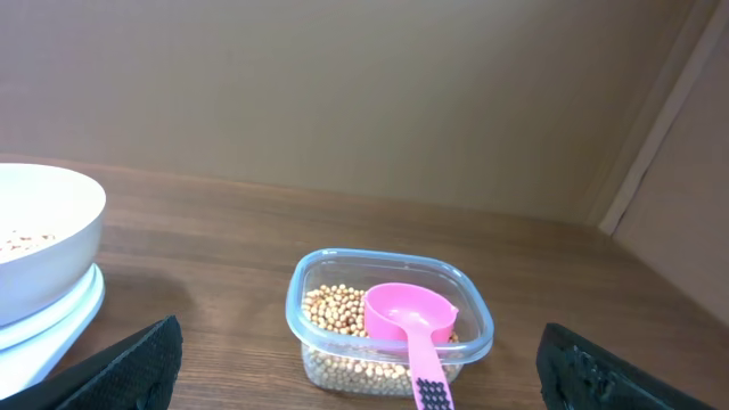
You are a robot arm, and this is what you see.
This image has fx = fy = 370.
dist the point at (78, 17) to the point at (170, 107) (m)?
0.16 m.
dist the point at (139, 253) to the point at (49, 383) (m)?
0.40 m.
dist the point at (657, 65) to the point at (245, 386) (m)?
0.75 m.
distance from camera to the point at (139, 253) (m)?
0.41 m.
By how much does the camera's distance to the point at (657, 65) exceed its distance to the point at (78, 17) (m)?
0.09 m.
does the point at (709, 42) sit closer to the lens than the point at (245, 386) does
No.
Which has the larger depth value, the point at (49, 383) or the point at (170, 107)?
The point at (170, 107).
